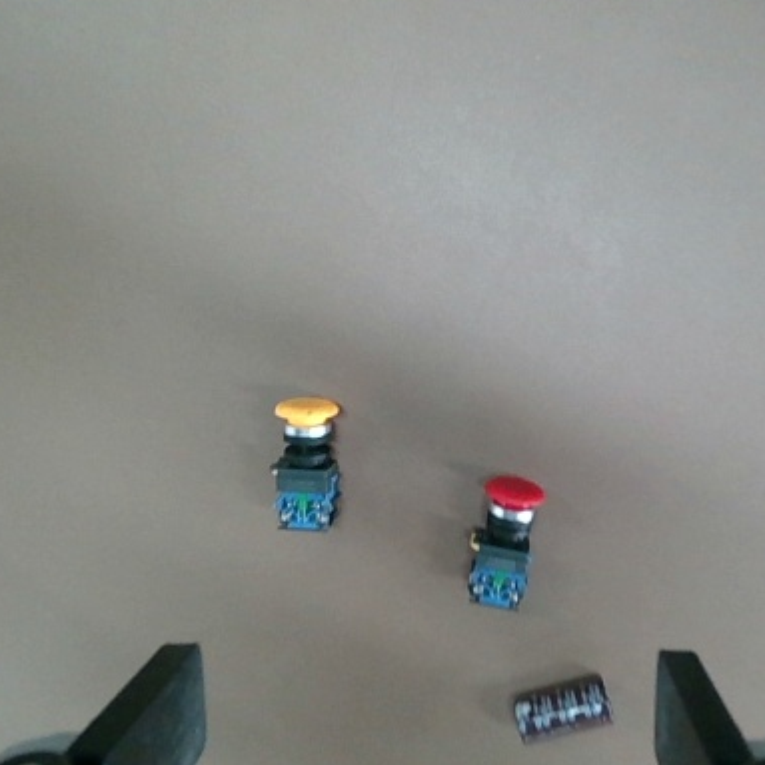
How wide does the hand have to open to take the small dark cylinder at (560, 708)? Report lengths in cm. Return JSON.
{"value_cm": 3.1}

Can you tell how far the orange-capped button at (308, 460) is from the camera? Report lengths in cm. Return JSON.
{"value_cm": 47.8}

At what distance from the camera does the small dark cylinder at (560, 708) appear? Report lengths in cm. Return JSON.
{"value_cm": 50.5}

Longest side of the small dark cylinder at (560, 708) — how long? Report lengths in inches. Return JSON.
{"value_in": 2.5}

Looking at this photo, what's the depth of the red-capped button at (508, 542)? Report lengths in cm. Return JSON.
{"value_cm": 48.5}

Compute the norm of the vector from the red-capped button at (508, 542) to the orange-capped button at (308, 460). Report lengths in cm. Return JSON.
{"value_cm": 13.4}

